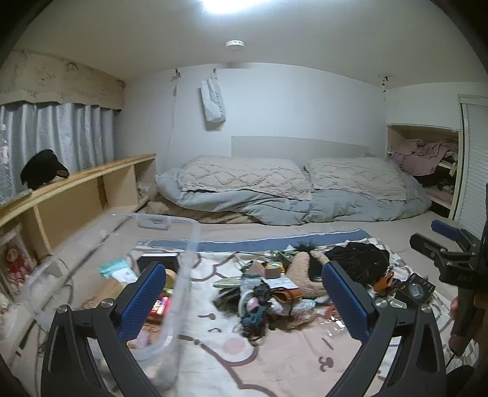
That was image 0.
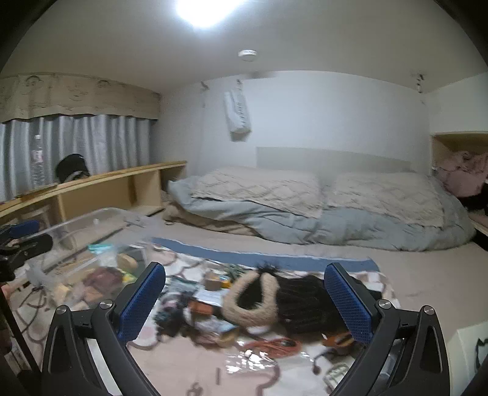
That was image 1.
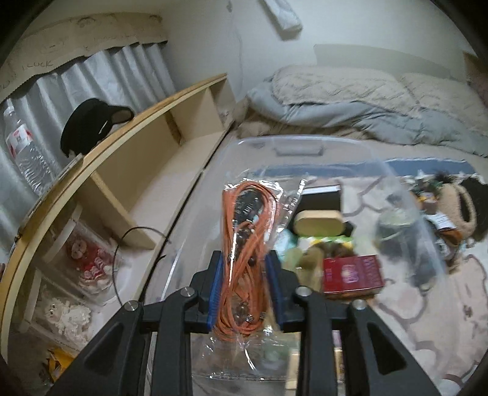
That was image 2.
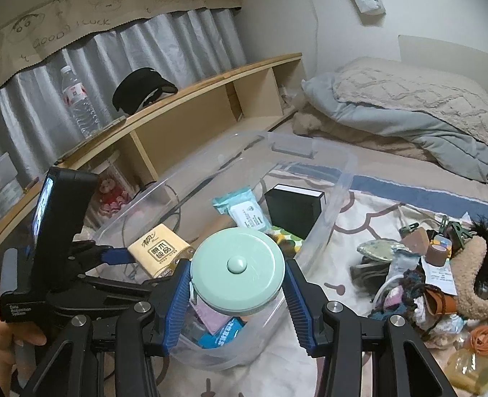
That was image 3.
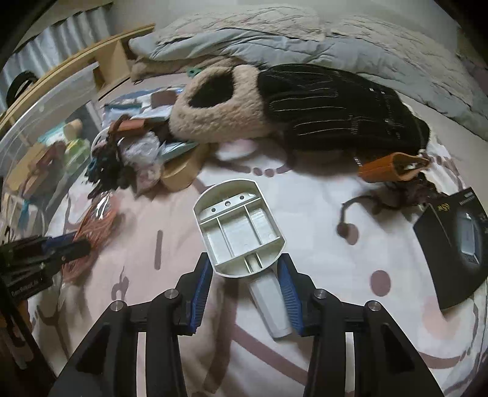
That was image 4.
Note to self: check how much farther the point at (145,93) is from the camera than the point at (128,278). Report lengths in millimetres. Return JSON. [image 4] {"estimate_mm": 288}
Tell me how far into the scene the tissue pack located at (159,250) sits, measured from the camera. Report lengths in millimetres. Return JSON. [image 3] {"estimate_mm": 211}
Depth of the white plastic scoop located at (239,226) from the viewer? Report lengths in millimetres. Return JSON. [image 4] {"estimate_mm": 116}
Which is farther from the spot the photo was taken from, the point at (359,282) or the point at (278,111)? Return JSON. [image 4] {"estimate": "point at (278,111)"}
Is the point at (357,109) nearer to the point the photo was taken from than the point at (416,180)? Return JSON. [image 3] {"estimate": false}
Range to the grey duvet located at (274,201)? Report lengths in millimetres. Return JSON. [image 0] {"estimate_mm": 890}
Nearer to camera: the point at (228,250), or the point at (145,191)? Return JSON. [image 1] {"estimate": "point at (228,250)"}
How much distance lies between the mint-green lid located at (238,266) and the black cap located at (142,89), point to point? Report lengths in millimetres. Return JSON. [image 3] {"estimate_mm": 579}
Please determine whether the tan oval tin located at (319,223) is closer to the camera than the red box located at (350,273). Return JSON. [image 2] {"estimate": false}
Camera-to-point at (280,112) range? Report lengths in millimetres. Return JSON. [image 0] {"estimate_mm": 1177}
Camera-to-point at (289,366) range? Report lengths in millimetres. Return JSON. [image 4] {"estimate_mm": 95}
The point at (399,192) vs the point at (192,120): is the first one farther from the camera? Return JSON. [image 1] {"estimate": false}
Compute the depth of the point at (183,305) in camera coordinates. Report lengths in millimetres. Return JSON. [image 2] {"estimate_mm": 69}
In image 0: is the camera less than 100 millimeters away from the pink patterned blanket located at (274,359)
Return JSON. {"estimate": false}
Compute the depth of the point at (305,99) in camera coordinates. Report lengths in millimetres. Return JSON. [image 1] {"estimate_mm": 1056}
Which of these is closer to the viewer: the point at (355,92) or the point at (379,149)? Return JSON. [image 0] {"estimate": "point at (355,92)"}
